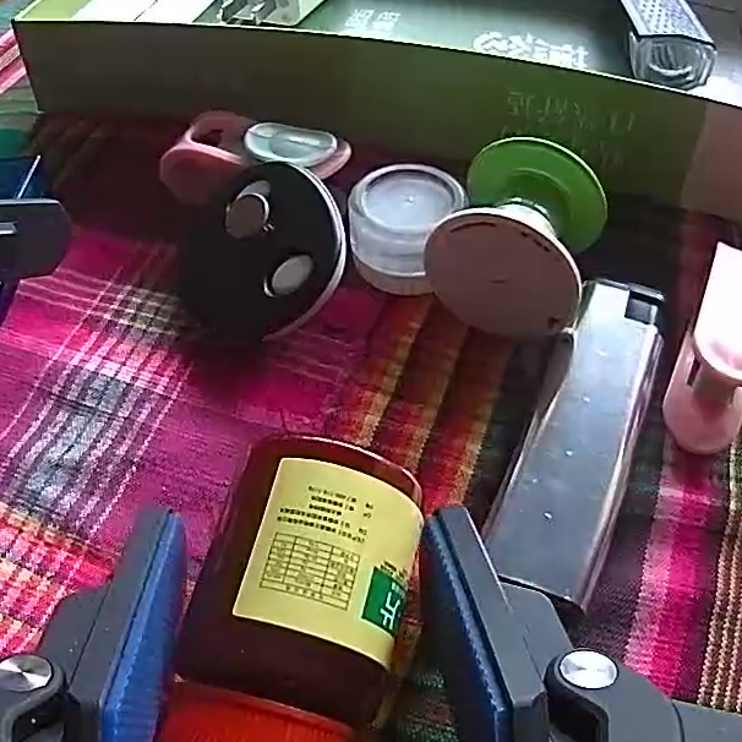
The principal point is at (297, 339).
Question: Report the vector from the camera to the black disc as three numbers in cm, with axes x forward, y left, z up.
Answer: 15.9, 0.7, 1.8

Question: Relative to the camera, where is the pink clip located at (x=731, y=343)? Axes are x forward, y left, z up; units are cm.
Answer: 12.4, -8.1, -0.1

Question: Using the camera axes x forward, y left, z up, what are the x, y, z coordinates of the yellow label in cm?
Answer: 10.1, -0.6, -2.7

